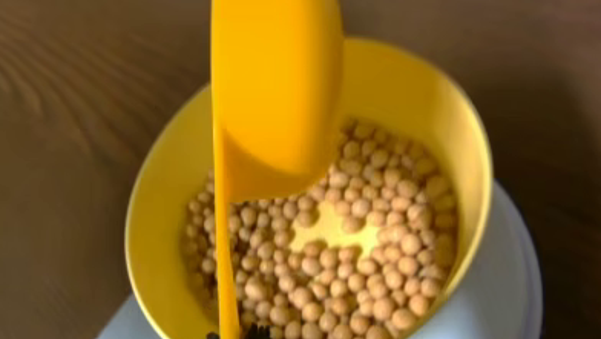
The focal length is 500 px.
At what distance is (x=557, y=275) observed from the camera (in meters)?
0.201

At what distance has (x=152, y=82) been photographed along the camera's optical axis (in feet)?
1.099

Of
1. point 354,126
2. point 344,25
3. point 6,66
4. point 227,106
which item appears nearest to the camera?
point 227,106

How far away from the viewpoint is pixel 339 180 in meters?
0.188

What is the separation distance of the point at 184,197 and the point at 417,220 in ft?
0.283

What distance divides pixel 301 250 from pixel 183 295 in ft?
0.153

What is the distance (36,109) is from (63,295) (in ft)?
0.554

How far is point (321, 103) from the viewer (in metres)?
0.124

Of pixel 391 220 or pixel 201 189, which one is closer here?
pixel 391 220

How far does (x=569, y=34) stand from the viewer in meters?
0.250

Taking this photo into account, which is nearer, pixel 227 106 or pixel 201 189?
pixel 227 106

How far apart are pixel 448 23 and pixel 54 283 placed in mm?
264

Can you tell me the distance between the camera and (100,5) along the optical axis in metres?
0.404

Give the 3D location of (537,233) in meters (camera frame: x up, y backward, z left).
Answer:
(-0.026, -0.210, -0.092)

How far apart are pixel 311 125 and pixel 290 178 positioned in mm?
15

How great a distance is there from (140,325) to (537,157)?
18.9 cm

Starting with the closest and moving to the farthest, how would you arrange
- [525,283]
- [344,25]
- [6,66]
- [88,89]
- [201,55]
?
[525,283] < [344,25] < [201,55] < [88,89] < [6,66]

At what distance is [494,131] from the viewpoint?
23.8 centimetres

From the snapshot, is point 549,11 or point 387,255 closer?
point 387,255

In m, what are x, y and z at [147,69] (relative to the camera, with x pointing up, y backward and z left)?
(0.070, -0.342, 0.107)

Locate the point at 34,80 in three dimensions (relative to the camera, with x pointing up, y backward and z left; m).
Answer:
(0.074, -0.387, 0.219)

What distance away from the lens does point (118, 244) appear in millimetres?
277

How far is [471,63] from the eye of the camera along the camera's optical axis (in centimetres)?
25.9
